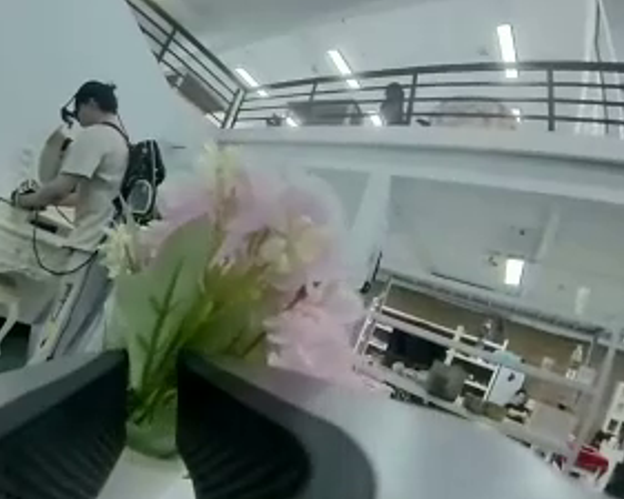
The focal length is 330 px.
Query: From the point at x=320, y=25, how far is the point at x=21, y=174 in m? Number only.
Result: 4.76
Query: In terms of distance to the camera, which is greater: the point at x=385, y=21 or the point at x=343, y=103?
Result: point at x=385, y=21
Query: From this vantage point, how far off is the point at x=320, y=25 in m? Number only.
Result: 4.57
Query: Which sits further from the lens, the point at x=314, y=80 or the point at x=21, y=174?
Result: point at x=314, y=80
